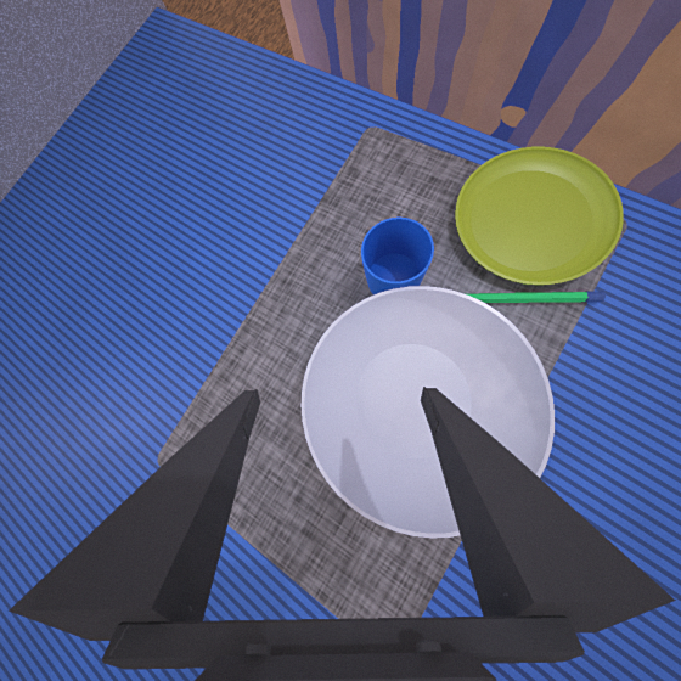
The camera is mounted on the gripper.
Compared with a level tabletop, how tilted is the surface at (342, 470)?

Approximately 57 degrees.

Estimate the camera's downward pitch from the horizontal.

Approximately 77 degrees.

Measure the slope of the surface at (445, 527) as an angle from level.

Approximately 74 degrees.

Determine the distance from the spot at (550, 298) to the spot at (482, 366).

Approximately 83 mm.

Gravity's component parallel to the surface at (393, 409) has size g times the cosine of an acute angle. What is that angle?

Approximately 90 degrees.

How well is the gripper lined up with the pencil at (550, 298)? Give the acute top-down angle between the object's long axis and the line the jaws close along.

Approximately 3 degrees.

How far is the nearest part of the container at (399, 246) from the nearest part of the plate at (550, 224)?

Approximately 41 mm.

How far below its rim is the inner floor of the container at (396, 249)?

Approximately 51 mm.

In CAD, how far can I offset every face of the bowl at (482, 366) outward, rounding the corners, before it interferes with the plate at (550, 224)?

Approximately 53 mm.

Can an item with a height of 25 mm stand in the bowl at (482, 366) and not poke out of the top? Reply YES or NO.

YES.

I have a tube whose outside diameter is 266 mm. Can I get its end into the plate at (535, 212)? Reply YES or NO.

NO.

